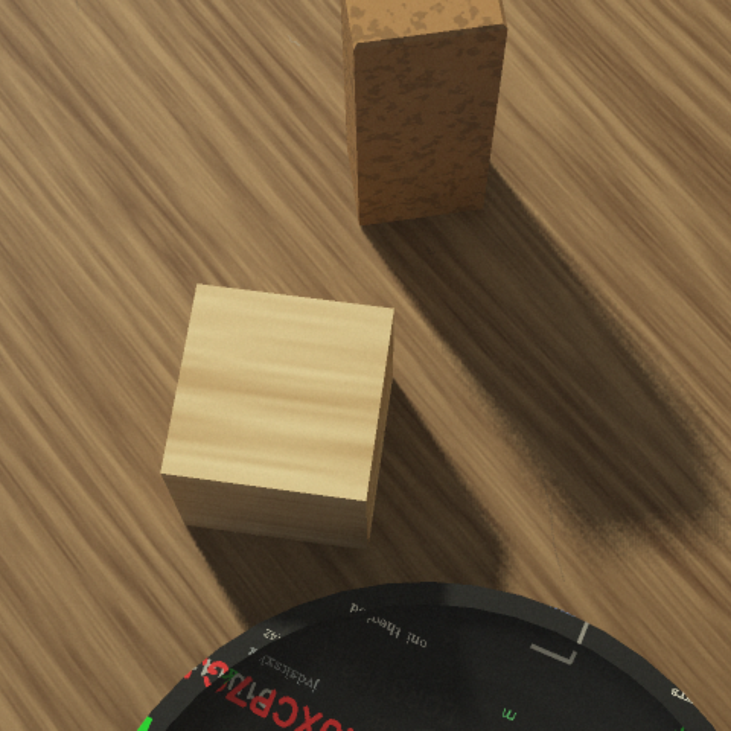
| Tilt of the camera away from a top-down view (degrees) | 20 |
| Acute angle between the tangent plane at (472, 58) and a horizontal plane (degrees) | 90 |
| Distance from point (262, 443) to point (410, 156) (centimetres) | 7 |
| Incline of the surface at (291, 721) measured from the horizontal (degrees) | 26 |
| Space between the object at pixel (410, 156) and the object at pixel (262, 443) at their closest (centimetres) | 4 |
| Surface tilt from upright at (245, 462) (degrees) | 90 |
